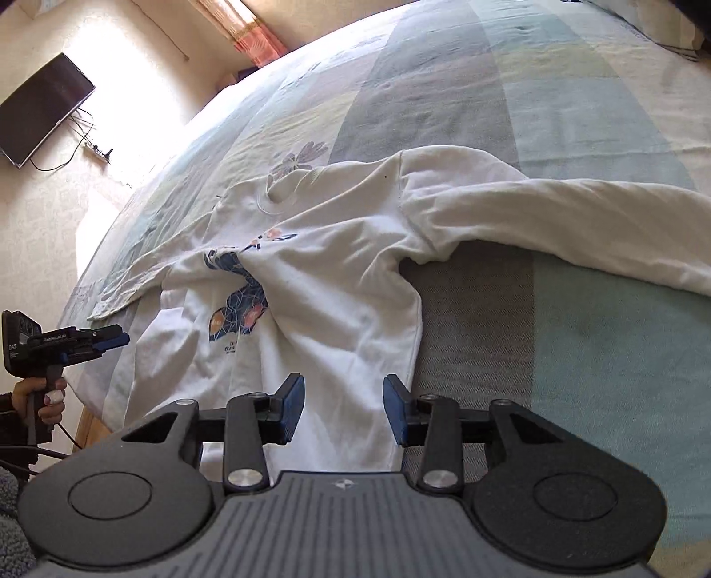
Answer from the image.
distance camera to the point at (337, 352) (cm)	24
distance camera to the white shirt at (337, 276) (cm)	27
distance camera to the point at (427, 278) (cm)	24
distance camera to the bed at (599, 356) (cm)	15
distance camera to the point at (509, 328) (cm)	19
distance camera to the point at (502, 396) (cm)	17
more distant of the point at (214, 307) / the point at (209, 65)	point at (209, 65)
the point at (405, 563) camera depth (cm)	4
